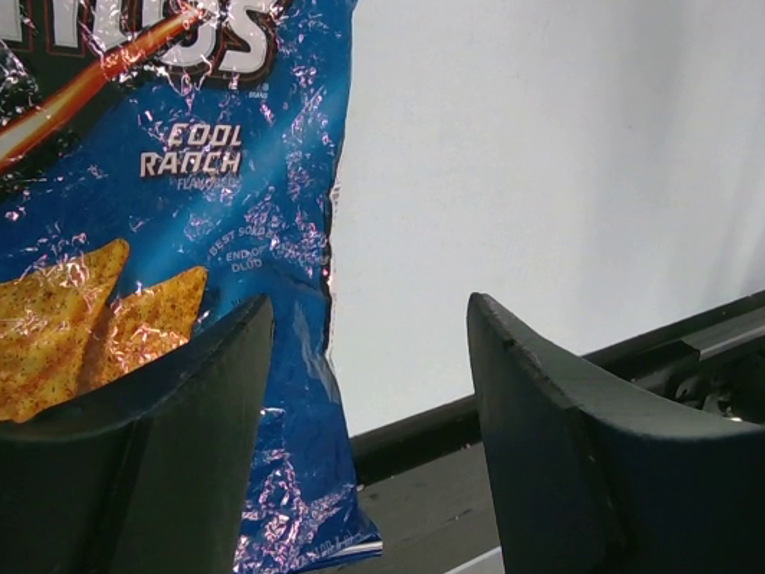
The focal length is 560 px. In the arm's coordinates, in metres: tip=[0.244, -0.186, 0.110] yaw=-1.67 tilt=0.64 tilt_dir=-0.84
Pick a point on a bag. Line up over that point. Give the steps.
Bag: pixel (131, 53)
Where the gripper would land: (277, 209)
Gap right in the picture ≈ -0.042 m
Gap up in the picture ≈ 0.060 m
Picture right, in the arm's axes = (cos(yaw), sin(yaw)) = (cos(-1.67), sin(-1.67)) = (-0.099, -0.995)
Picture up, in the arm's axes = (-sin(yaw), cos(yaw)) = (0.995, -0.099)
Move = gap right · picture right + gap up · picture up = -0.042 · (-0.099, -0.995) + 0.060 · (0.995, -0.099) = (0.064, 0.036) m
Target = tip + move = (0.244, -0.186) + (0.064, 0.036) = (0.308, -0.150) m
Distance to move = √(0.064² + 0.036²) = 0.073 m
Lined up to begin with (within 0.02 m)? 0.073 ≥ 0.02, so no
